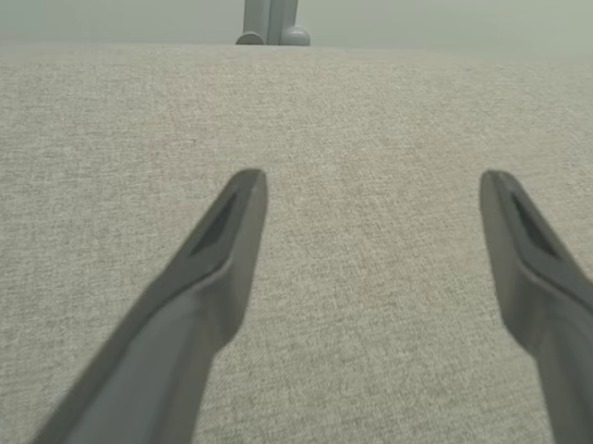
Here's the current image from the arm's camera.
> The point at <44, 173> — depth (mm)? No need to be exact. Number only.
217
> Which of the two, the point at <173, 370> or the point at <403, 235>, is further from the camera?
point at <403, 235>
> Depth to the point at <16, 249>, please. Give it in mm. No need to be exact. Number only.
189
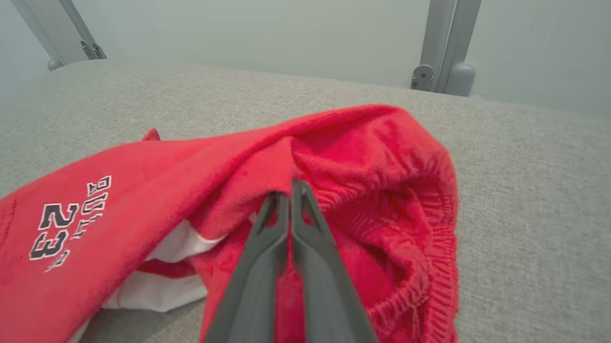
> The elastic waistband at <422, 204> — depth (mm)? No need to be exact. Number only.
145
> Which of the two, the point at <497, 125> or the point at <420, 33>, is further from the camera?
point at <420, 33>
> Depth to the point at <499, 270>, please. Give it in mm. No need to be exact. Number only.
146
